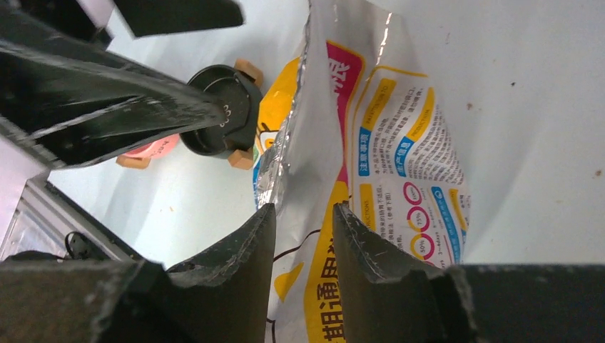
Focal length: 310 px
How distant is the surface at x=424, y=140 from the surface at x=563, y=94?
I'd say 22.9 cm.

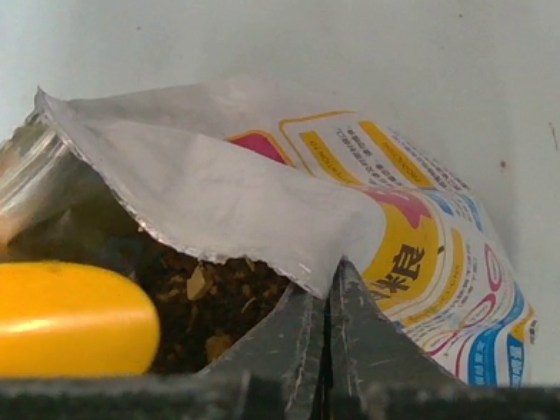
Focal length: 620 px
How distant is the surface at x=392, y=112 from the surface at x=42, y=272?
I'd say 34.1 cm.

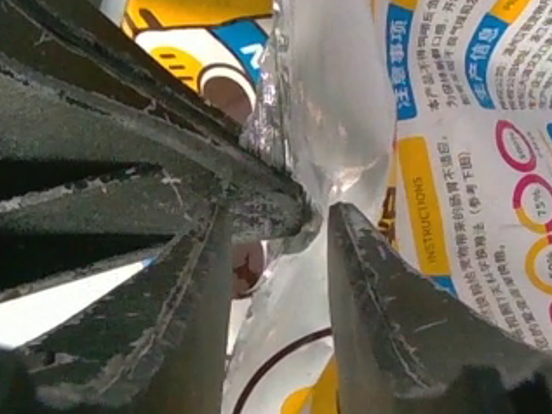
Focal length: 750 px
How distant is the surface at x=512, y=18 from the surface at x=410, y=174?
I'd say 5.7 cm.

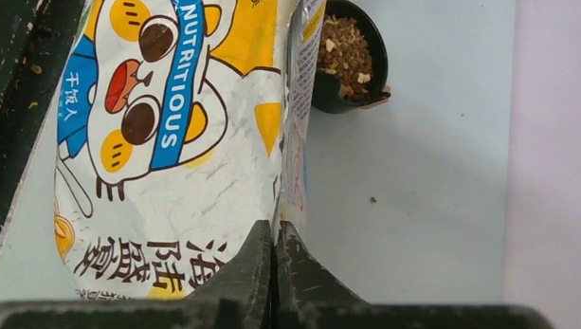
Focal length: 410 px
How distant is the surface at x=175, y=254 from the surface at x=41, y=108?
I'd say 24.7 cm.

